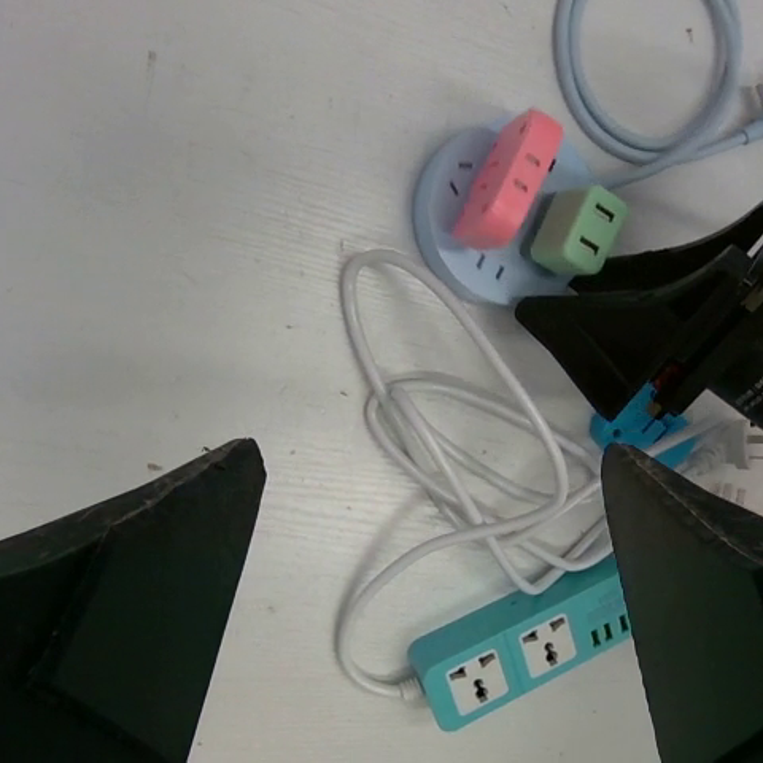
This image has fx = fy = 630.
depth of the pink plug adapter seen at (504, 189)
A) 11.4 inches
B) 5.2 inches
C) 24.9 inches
A)
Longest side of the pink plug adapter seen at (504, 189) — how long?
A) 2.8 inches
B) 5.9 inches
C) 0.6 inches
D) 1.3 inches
A)
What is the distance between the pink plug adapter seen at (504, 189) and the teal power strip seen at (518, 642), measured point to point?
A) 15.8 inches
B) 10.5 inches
B)
